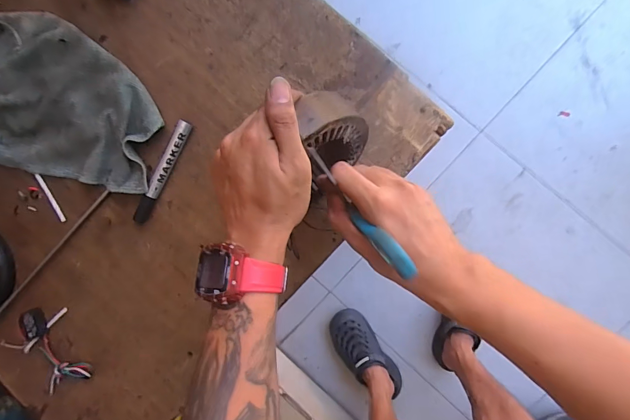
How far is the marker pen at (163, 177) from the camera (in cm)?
44.3
